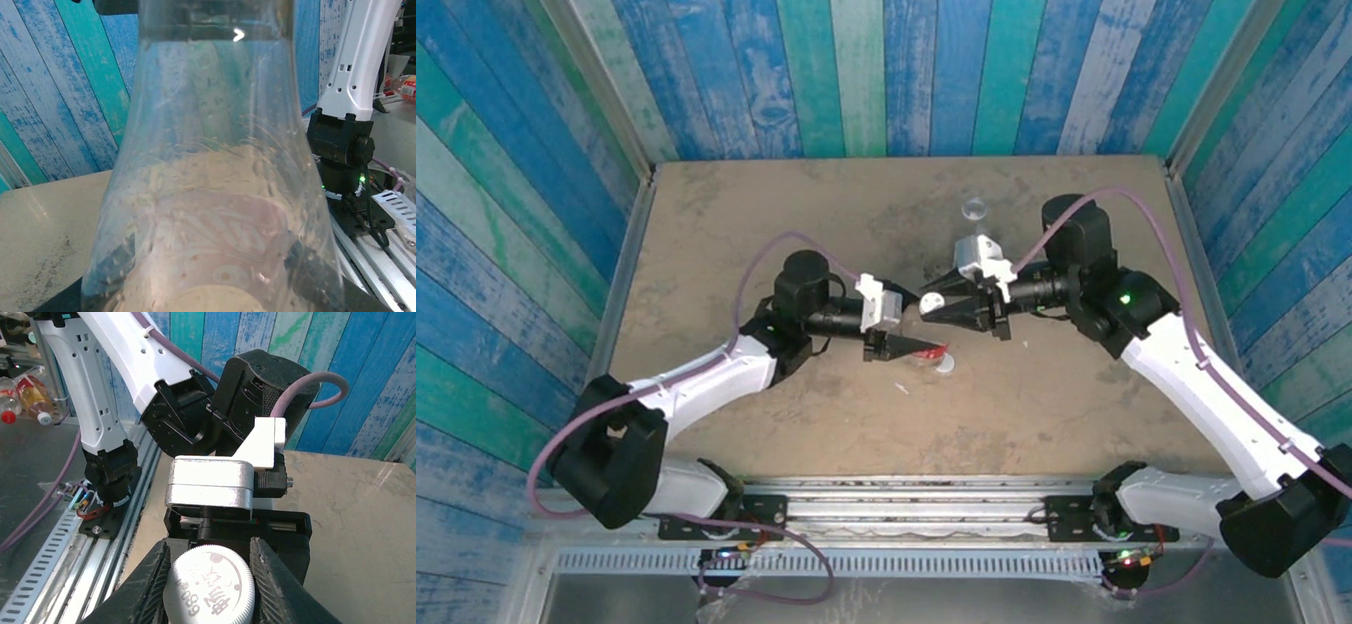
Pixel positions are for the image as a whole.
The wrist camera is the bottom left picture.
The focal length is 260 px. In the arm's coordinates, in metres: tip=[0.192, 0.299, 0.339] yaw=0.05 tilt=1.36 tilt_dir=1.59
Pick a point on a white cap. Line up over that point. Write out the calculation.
White cap: pixel (210, 584)
Going straight down, the gripper lands at: (212, 553)
Error right in the picture ~ -0.002 m
Error up in the picture ~ -0.015 m
Picture right, in the arm's axes = (cos(yaw), sin(yaw)) = (cos(0.05), sin(0.05)) = (0.999, 0.050)
Picture up, in the arm's axes = (-sin(yaw), cos(yaw)) = (-0.050, 0.999)
Move = error right * picture right + error up * picture up = -0.002 * (0.999, 0.050) + (-0.015) * (-0.050, 0.999) = (-0.001, -0.015) m
New position = tip + move = (0.192, 0.299) + (-0.001, -0.015) = (0.191, 0.284) m
Distance to move = sqrt((-0.001)**2 + (-0.015)**2) = 0.015 m
Lined up already (within 0.02 m)? 0.015 < 0.02, so yes
